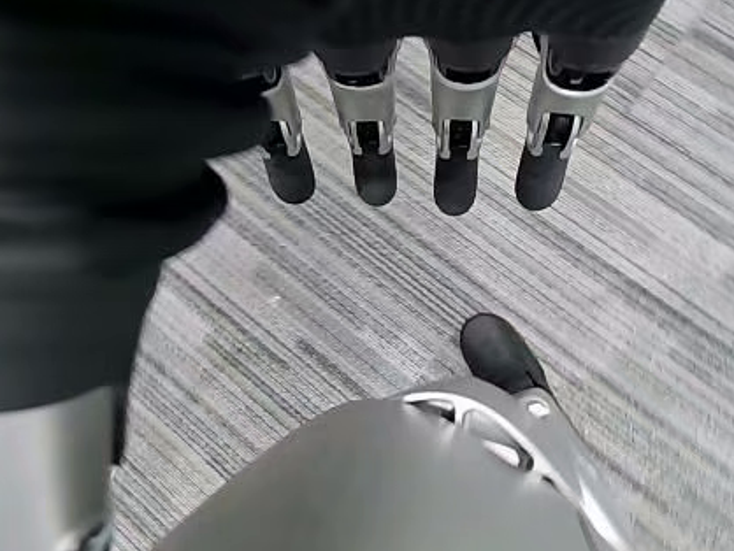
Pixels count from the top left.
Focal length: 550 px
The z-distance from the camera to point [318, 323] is twenty-four inches.
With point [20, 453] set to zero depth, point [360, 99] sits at three inches.
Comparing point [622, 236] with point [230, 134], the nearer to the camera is point [230, 134].
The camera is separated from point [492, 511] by five inches.
